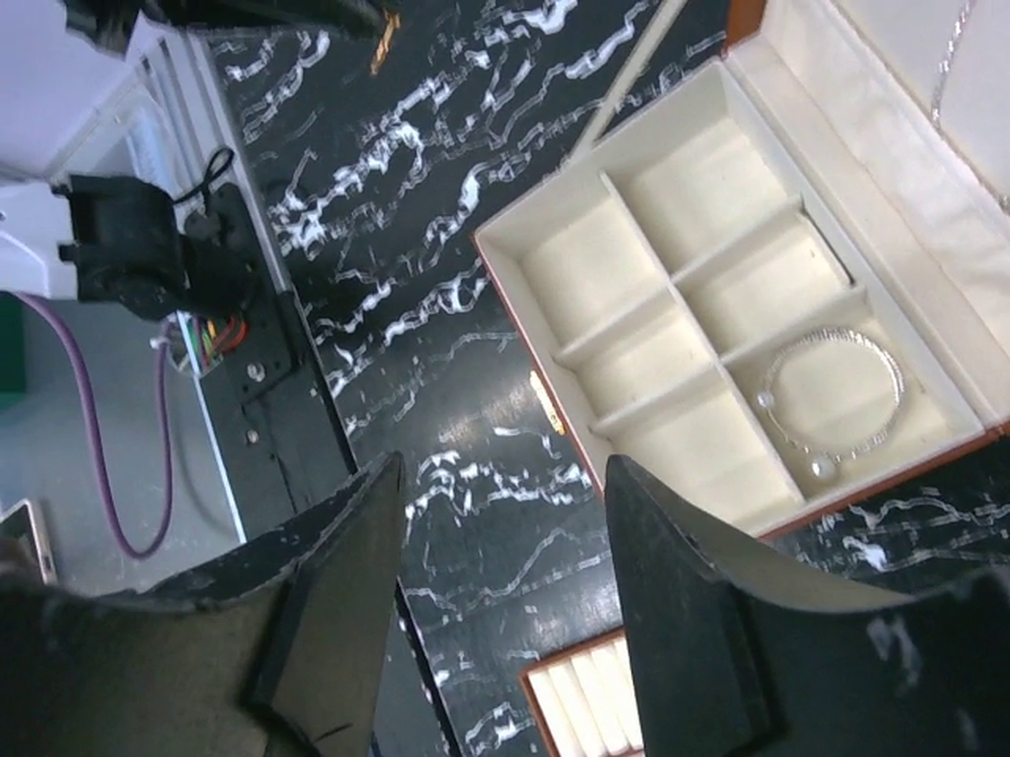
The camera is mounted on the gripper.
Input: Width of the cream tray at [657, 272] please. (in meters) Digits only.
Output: 0.189
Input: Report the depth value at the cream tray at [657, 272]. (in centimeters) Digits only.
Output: 38.1
